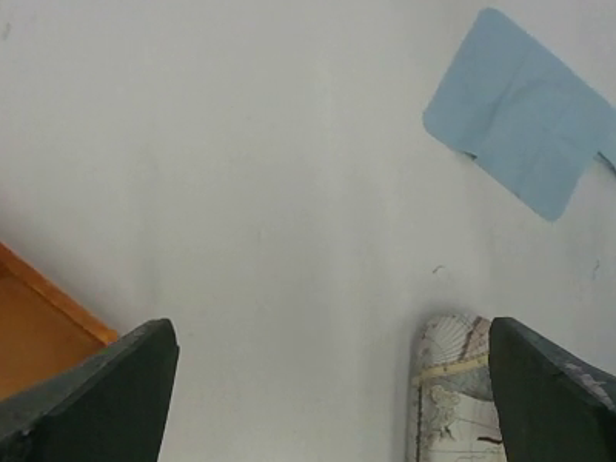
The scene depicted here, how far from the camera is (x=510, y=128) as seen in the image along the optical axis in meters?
0.448

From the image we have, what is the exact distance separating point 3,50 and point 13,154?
2.49 inches

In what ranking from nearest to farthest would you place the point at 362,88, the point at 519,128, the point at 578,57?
the point at 362,88 → the point at 519,128 → the point at 578,57

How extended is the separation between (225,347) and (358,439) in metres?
0.096

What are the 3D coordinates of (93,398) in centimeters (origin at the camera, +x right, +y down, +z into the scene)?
(-3.5, 2.7, 9.8)

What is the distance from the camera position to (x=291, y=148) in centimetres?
38.8

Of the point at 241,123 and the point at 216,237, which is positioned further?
the point at 241,123

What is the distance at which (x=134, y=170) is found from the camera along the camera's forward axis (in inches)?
13.93

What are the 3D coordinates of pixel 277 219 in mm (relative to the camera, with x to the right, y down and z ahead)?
(-18, -7, 372)

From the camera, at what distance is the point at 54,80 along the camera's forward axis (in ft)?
1.161

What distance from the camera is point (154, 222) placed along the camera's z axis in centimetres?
34.9

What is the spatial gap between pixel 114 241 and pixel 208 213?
55 millimetres

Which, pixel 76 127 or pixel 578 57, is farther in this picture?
pixel 578 57

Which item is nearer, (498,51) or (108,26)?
(108,26)

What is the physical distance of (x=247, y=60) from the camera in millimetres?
395

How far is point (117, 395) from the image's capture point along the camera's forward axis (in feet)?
0.357

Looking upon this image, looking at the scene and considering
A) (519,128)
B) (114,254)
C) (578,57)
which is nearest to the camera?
(114,254)

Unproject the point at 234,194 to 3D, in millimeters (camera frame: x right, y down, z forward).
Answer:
(-44, -22, 368)

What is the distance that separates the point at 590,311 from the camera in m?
0.427

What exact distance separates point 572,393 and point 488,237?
13.23 inches

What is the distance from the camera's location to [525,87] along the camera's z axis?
1.522 ft

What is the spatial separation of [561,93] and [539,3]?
8.1cm

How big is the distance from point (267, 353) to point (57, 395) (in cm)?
25.7
